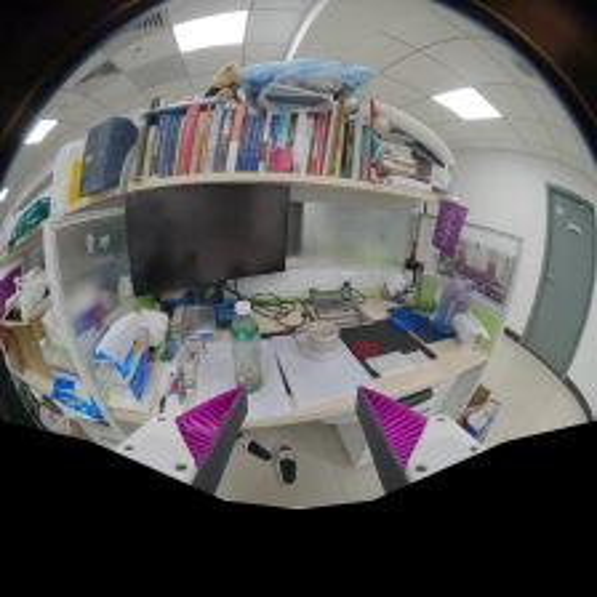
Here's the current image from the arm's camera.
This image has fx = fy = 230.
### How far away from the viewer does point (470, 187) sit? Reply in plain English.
Roughly 193.3 cm from the viewpoint.

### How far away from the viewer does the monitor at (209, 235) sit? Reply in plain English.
Roughly 68.3 cm from the viewpoint.

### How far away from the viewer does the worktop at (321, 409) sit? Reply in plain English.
Roughly 47.1 cm from the viewpoint.

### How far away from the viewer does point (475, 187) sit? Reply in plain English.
Roughly 184.9 cm from the viewpoint.

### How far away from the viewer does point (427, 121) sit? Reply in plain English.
Roughly 164.8 cm from the viewpoint.

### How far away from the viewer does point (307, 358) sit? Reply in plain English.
Roughly 63.5 cm from the viewpoint.

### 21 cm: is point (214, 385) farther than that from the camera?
Yes

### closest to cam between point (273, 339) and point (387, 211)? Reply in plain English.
It's point (273, 339).

